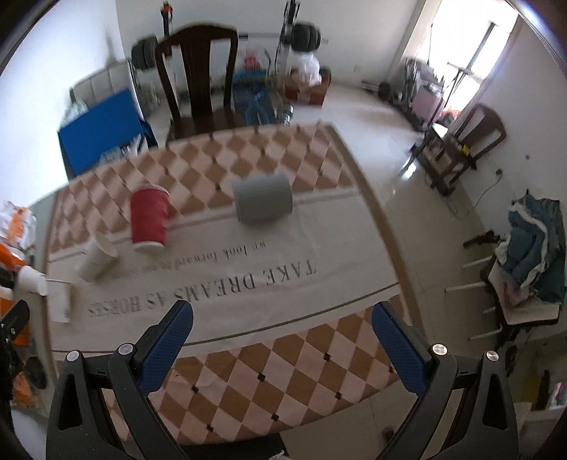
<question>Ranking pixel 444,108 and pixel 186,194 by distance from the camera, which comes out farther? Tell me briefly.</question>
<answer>Pixel 444,108, it's more distant.</answer>
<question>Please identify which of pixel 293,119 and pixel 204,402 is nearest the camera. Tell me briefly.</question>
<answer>Pixel 204,402 sits closer.</answer>
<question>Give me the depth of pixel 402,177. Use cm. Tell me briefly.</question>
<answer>Its depth is about 159.5 centimetres.</answer>
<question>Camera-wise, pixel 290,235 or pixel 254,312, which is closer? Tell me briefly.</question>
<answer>Pixel 254,312, by the look of it.</answer>
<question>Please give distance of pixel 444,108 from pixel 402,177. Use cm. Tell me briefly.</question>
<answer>approx 141.0 centimetres</answer>
